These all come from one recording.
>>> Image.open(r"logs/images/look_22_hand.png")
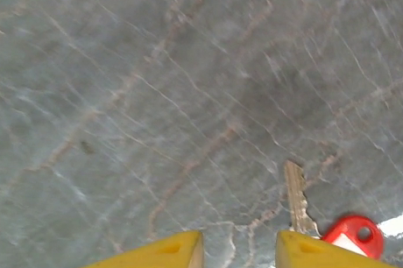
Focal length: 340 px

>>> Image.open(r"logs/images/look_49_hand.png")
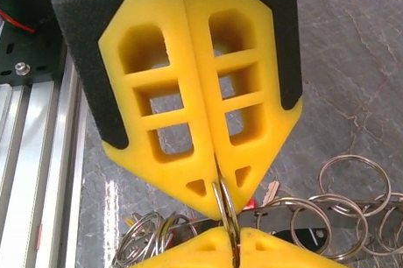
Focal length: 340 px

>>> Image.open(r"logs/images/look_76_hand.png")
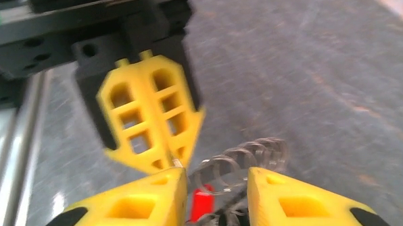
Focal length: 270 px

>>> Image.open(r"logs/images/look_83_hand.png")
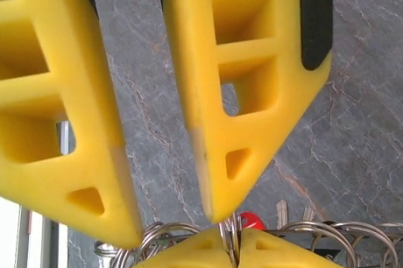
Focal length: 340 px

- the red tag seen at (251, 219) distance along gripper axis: 4.9 in
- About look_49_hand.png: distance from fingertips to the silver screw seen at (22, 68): 13.1 in
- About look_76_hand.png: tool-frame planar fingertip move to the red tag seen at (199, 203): Left by 0.7 in, then down by 6.2 in
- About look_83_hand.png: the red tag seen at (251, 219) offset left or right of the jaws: Right by 0.3 in
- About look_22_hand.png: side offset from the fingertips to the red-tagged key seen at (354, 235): Right by 1.9 in
